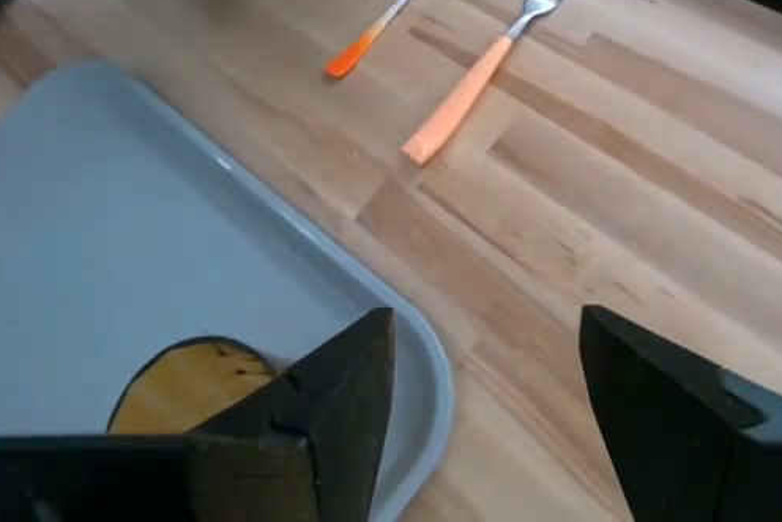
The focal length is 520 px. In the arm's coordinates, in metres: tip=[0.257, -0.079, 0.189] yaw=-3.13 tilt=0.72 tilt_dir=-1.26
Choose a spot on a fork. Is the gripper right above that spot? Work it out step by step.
Fork: at (538, 0)
Going straight down, the gripper lands at: (551, 381)
Offset right in the picture ≈ 0.007 m (measured in the arm's xy plane; from this camera angle, the point appears left of the landing spot)
Offset up in the picture ≈ 0.265 m
Picture right, in the arm's axes = (cos(yaw), sin(yaw)) = (cos(-3.13), sin(-3.13)) = (-1.000, -0.012)
Picture up, in the arm's axes = (-sin(yaw), cos(yaw)) = (0.012, -1.000)
Move = offset right × picture right + offset up × picture up = 0.007 × (-1.000, -0.012) + 0.265 × (0.012, -1.000) = (-0.004, -0.265) m
Target = tip + move = (0.257, -0.079) + (-0.004, -0.265) = (0.253, -0.344) m
Distance to move = √((-0.004)² + (-0.265)²) = 0.265 m
Lined up (within 0.02 m)? 0.265 ≥ 0.02, so no
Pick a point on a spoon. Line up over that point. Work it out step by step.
Spoon: at (342, 63)
Going straight down, the gripper lands at: (551, 381)
Offset right in the picture ≈ -0.141 m
Offset up in the picture ≈ 0.235 m
Picture right, in the arm's axes = (cos(yaw), sin(yaw)) = (cos(-3.13), sin(-3.13)) = (-1.000, -0.012)
Picture up, in the arm's axes = (-sin(yaw), cos(yaw)) = (0.012, -1.000)
Move = offset right × picture right + offset up × picture up = -0.141 × (-1.000, -0.012) + 0.235 × (0.012, -1.000) = (0.144, -0.233) m
Target = tip + move = (0.257, -0.079) + (0.144, -0.233) = (0.401, -0.312) m
Distance to move = √(0.144² + (-0.233)²) = 0.274 m
Lined up already (within 0.02 m)? 0.274 ≥ 0.02, so no
